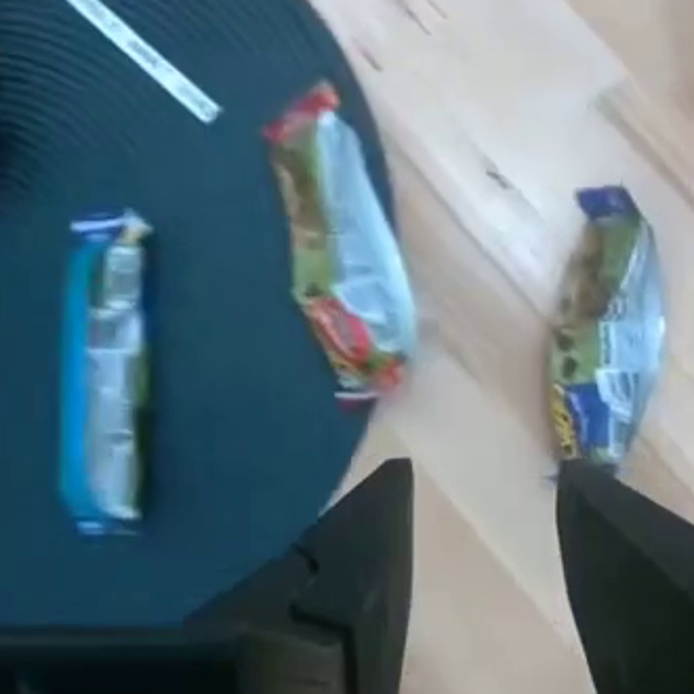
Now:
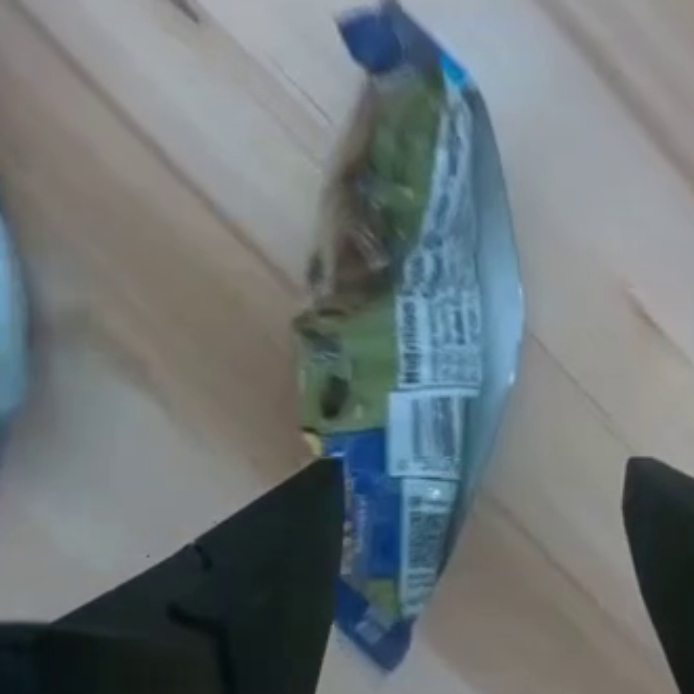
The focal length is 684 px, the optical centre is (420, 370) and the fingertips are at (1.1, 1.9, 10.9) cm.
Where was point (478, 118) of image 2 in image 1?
[650, 238]
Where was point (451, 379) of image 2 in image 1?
[626, 364]
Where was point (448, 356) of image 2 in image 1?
[625, 352]
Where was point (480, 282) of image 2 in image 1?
[641, 318]
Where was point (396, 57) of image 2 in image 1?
[612, 211]
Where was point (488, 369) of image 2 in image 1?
[645, 360]
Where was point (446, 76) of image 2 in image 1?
[641, 220]
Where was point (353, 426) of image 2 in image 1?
[579, 382]
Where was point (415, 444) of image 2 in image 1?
[612, 391]
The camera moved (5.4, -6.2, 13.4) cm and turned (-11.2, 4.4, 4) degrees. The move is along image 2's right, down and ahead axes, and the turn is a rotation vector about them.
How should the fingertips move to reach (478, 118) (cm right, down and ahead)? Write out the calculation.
Same point in image 1: (650, 238)
Lens distortion: small
Corrected for the turn = (650, 238) rotated by (11.2, -4.4, -4) degrees = (590, 82)
Disparity in x = 590 - 478 = 112 px
Pixels from centre = 590 - 420 = 170 px
Depth = (focal length · move right - pixels from centre · move ahead) / disparity = (684 · 5.4 - 170 · 13.4) / 112 = (3693.6 - 2278) / 112 = 1415.6 / 112 = 12.6 cm
Right of the camera = (x - centre x) · depth / focal length = (478 - 420) · 12.6 / 684 = 1.1 cm
Down from the camera = (y - centre y) · depth / focal length = (118 - 370) · 12.6 / 684 = -4.6 cm
From the fingertips = (right, down, depth) - fingertips = (1.1, -4.6, 12.6) - (1.1, 1.9, 10.9) = (0.0, -6.5, 1.7) cm
Would closing now pinch that exact spot? no
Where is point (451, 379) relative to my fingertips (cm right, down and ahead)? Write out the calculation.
Same point in image 1: (626, 364)
Lens distortion: small
Corrected for the turn = (626, 364) rotated by (11.2, -4.4, -4) degrees = (568, 217)
Disparity in y = 217 - 379 = -162 px
Pixels from centre = 217 - 370 = -153 px
Depth = (focal length · move down - pixels from centre · move ahead) / disparity = (684 · (-6.2) - (-153) · 13.4) / (-162) = (-4240.8 - (-2050.2)) / (-162) = -2190.6 / (-162) = 13.5 cm
Right of the camera = (x - centre x) · depth / focal length = (451 - 420) · 13.5 / 684 = 0.6 cm
Down from the camera = (y - centre y) · depth / focal length = (379 - 370) · 13.5 / 684 = 0.2 cm
From the fingertips = (right, down, depth) - fingertips = (0.6, 0.2, 13.5) - (1.1, 1.9, 10.9) = (-0.5, -1.7, 2.6) cm
Would closing now pinch that exact spot? no
